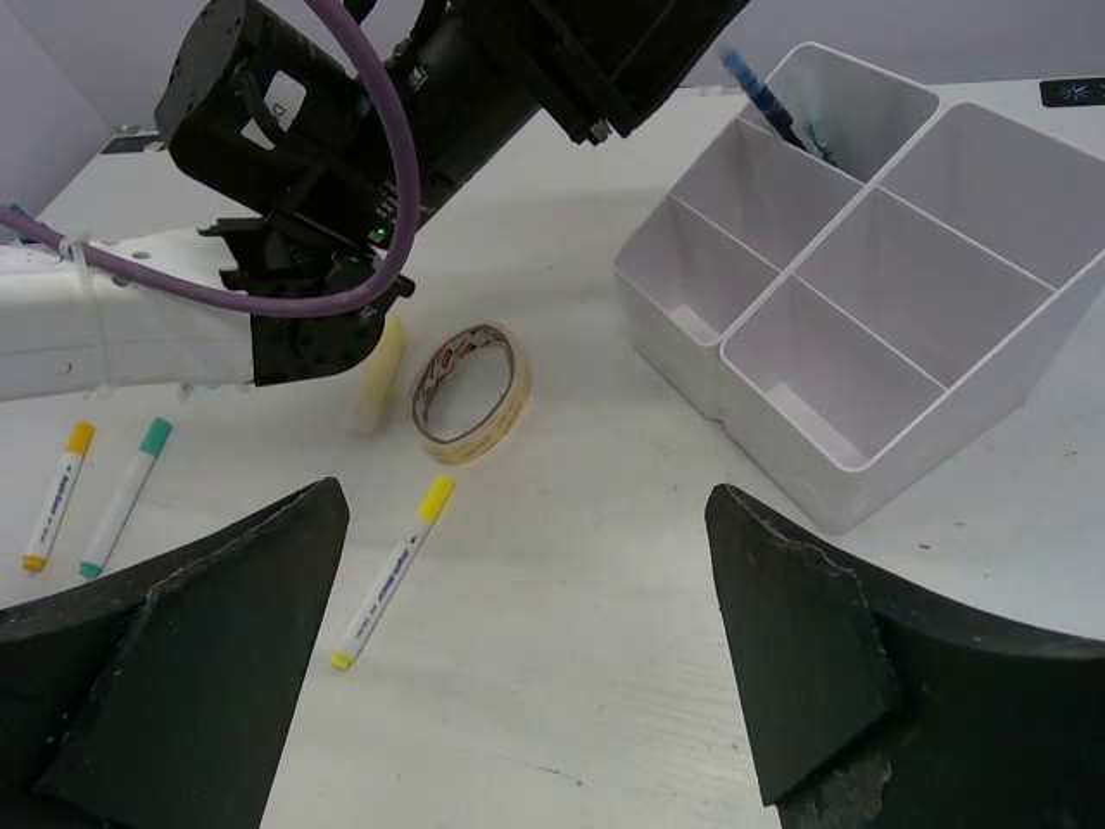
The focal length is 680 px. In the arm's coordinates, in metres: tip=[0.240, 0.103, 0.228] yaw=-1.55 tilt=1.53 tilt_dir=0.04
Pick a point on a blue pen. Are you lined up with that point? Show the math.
Blue pen: at (762, 95)
Where the gripper would land if lowered vertically: (652, 726)
Offset right in the picture ≈ 0.098 m
Offset up in the picture ≈ 0.272 m
Picture right, in the arm's axes = (cos(yaw), sin(yaw)) = (cos(-1.55), sin(-1.55)) = (0.021, -1.000)
Picture up, in the arm's axes = (-sin(yaw), cos(yaw)) = (1.000, 0.021)
Move = offset right * picture right + offset up * picture up = 0.098 * (0.021, -1.000) + 0.272 * (1.000, 0.021) = (0.274, -0.092) m
New position = tip + move = (0.240, 0.103) + (0.274, -0.092) = (0.514, 0.011) m
Length of the move = sqrt(0.274^2 + (-0.092)^2) = 0.289 m
Lined up (within 0.02 m)? 0.289 >= 0.02, so no
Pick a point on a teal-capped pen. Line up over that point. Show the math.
Teal-capped pen: at (101, 544)
Where the gripper would land if lowered vertically: (652, 726)
Offset right in the picture ≈ -0.358 m
Offset up in the picture ≈ 0.125 m
Picture right, in the arm's axes = (cos(yaw), sin(yaw)) = (cos(-1.55), sin(-1.55)) = (0.021, -1.000)
Picture up, in the arm's axes = (-sin(yaw), cos(yaw)) = (1.000, 0.021)
Move = offset right * picture right + offset up * picture up = -0.358 * (0.021, -1.000) + 0.125 * (1.000, 0.021) = (0.117, 0.361) m
New position = tip + move = (0.240, 0.103) + (0.117, 0.361) = (0.357, 0.464) m
Length of the move = sqrt(0.117^2 + 0.361^2) = 0.379 m
Already lined up (within 0.02 m)? 0.379 >= 0.02, so no
